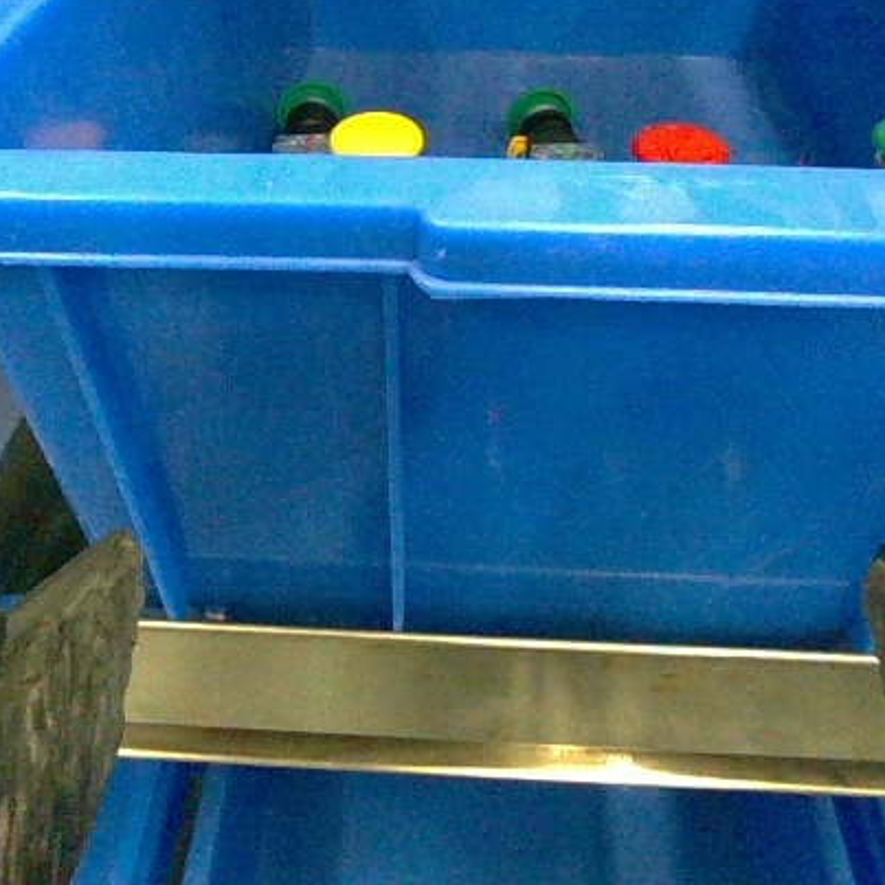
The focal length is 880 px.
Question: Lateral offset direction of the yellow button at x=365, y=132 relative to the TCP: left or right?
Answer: left

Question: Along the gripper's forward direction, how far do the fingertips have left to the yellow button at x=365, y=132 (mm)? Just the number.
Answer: 349

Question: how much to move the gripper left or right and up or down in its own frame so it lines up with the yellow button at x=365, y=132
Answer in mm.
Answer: left 31 / down 44

